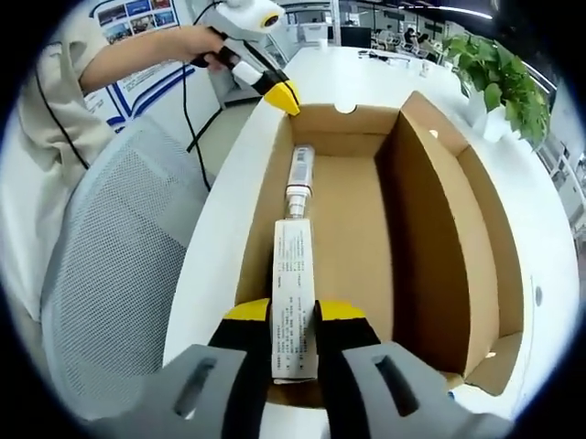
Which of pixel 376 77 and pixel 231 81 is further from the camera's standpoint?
pixel 231 81

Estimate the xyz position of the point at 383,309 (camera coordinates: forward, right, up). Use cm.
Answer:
(16.3, 9.0, -9.4)

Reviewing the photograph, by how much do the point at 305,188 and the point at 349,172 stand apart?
8.4 cm

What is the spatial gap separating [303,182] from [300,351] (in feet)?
0.58

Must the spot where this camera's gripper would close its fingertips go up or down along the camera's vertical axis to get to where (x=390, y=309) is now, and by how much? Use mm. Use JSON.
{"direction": "down", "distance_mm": 39}

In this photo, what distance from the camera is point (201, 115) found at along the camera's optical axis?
180.8 cm

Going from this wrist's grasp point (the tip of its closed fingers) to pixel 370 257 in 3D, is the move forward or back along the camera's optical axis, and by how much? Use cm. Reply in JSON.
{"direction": "forward", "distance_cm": 6.6}

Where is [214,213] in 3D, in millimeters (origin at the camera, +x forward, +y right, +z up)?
(254, -111, 4)

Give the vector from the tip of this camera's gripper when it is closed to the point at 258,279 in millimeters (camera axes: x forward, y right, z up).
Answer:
(13, -38, 7)

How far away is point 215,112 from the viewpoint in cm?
204.4

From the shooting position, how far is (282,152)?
0.21 meters

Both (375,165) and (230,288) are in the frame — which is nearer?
(230,288)

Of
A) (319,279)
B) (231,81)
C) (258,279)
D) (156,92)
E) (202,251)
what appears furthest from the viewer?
(231,81)

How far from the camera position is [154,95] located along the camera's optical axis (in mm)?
1061

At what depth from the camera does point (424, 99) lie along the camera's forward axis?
7.01 inches

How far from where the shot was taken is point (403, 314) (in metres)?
0.15

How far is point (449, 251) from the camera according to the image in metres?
0.11

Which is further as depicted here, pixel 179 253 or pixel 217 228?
pixel 179 253

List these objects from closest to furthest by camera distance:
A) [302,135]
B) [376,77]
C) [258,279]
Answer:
1. [258,279]
2. [302,135]
3. [376,77]

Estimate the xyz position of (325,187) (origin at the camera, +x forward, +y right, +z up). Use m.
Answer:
(0.251, 0.042, 0.038)

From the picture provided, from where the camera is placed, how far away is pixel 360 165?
267 mm

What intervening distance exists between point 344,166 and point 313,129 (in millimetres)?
71

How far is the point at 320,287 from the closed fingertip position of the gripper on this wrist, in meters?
0.06

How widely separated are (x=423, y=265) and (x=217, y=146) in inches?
76.44

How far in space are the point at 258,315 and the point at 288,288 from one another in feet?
0.10

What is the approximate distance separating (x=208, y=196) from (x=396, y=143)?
29.8cm

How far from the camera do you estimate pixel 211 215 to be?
0.25 meters
